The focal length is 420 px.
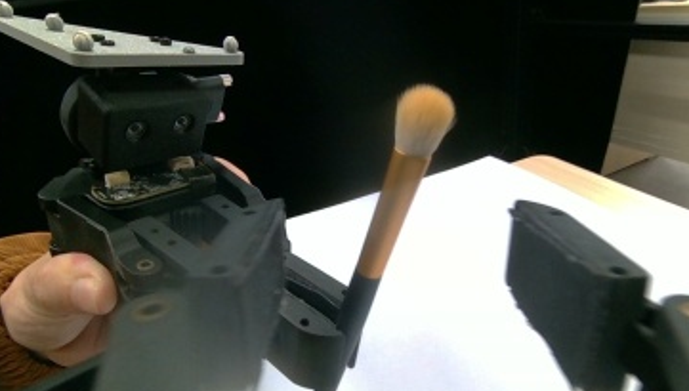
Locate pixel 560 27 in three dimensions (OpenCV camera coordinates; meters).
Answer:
(0.641, -0.499, 1.210)

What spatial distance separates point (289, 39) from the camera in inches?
43.50

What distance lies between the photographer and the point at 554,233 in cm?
8.2

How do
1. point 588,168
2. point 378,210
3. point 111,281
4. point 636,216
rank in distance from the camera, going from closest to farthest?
point 378,210, point 111,281, point 636,216, point 588,168

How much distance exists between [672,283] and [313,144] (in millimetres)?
982

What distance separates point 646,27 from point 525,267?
4.020 feet

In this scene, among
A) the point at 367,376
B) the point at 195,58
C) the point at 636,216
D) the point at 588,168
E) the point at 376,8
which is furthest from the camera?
the point at 588,168

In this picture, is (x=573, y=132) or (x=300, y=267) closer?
(x=300, y=267)

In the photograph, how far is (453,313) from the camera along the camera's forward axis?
352 millimetres

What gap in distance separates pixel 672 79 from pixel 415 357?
4.922 feet

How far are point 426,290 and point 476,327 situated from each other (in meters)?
0.061

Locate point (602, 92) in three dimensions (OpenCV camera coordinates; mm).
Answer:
(744, -298, 1168)

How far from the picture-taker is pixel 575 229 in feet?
0.272

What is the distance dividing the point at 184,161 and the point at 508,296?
297 millimetres

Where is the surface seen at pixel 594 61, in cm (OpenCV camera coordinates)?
(71.6, -38.3, 116.0)

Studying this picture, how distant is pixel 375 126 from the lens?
127.3cm

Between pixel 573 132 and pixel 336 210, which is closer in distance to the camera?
pixel 336 210

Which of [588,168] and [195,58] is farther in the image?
[588,168]

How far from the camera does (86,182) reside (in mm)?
161

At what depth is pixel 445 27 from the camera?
125.9 cm

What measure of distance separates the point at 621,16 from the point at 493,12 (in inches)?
14.32

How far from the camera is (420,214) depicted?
1.666 feet

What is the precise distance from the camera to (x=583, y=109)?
124.0 centimetres
